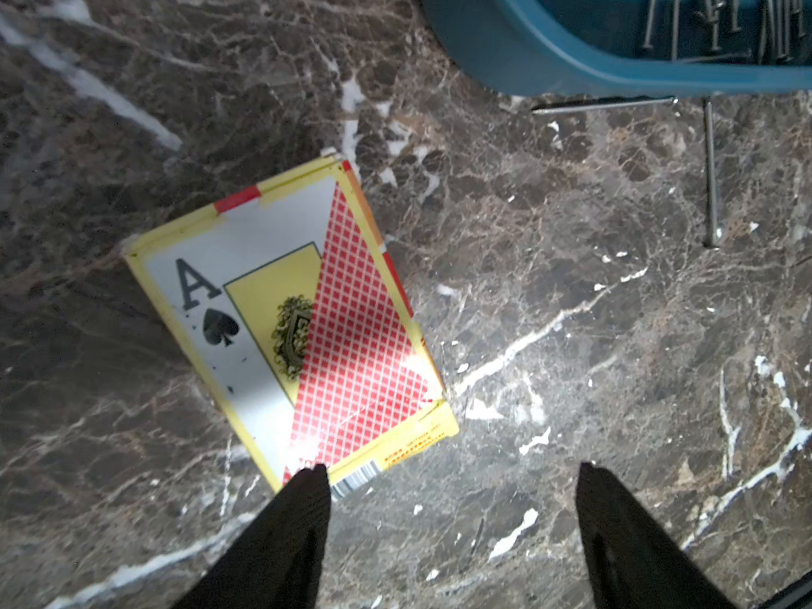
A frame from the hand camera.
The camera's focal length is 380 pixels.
Q: Tell me how long the playing-card box is, end to end.
A: Maybe 10.0 centimeters.
Q: Find the distance between the playing-card box and the camera.
A: 11.8 centimeters from the camera.
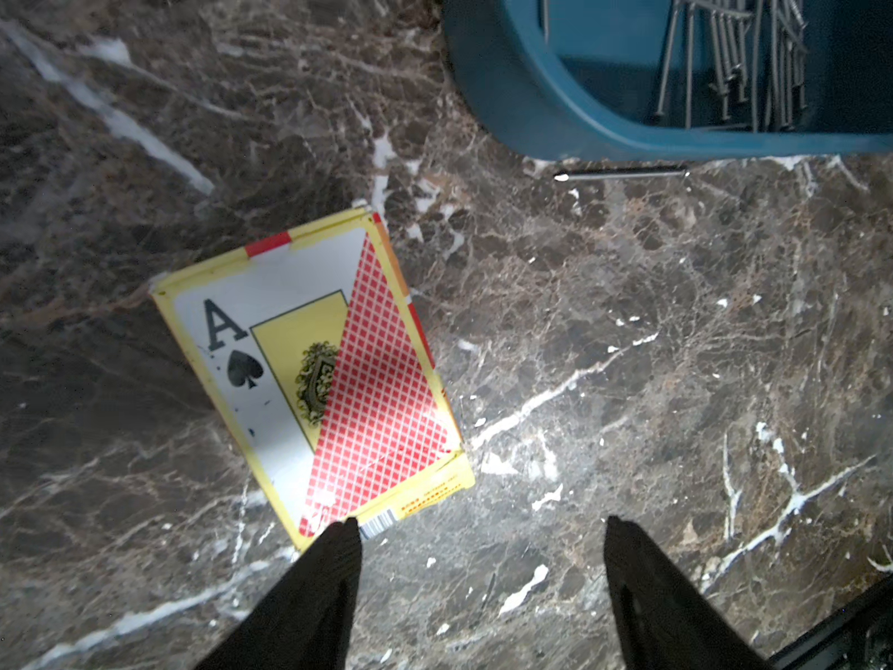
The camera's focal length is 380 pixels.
Q: Find the distance between the playing-card box and the camera.
A: 11.8 centimeters from the camera.
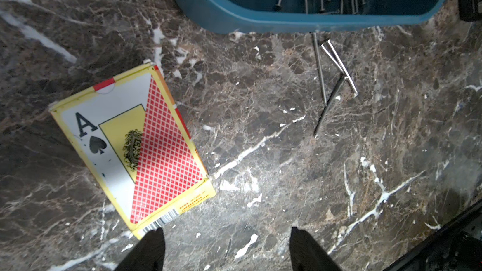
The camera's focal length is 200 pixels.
Q: Find the distance between the playing-card box and the camera.
A: 12.9 centimeters from the camera.
